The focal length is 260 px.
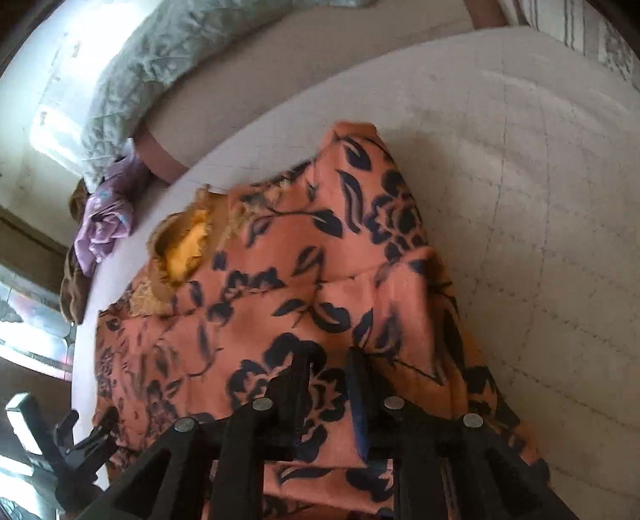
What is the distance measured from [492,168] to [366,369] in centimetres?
15.2

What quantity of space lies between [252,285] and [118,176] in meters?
0.510

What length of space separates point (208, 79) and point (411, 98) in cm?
32.5

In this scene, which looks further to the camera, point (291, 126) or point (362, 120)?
point (291, 126)

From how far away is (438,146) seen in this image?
0.546 feet

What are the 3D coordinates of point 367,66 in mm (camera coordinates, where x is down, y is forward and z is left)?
(-280, 288, -65)

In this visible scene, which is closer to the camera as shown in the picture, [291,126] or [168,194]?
[291,126]

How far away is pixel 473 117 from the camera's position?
163 mm

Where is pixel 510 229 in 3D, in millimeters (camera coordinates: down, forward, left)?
(-21, 117, -108)

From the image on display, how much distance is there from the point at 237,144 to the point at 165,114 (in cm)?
18.8

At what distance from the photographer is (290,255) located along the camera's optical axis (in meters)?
0.157

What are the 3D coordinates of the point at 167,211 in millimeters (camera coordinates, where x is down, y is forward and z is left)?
(-85, 369, 252)

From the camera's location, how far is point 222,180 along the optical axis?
304 millimetres

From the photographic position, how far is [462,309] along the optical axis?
11.5 cm

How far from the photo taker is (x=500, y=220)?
12.2 centimetres

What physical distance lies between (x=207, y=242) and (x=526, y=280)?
246 mm

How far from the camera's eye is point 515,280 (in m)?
0.106

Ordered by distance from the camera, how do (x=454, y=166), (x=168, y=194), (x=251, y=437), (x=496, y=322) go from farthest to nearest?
(x=168, y=194)
(x=454, y=166)
(x=496, y=322)
(x=251, y=437)

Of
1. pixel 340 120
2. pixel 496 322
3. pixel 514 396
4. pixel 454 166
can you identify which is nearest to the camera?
pixel 514 396

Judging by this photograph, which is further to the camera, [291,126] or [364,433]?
[291,126]

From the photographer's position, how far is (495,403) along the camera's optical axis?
0.262 feet

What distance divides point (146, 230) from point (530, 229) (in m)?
0.519

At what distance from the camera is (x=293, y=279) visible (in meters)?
0.151
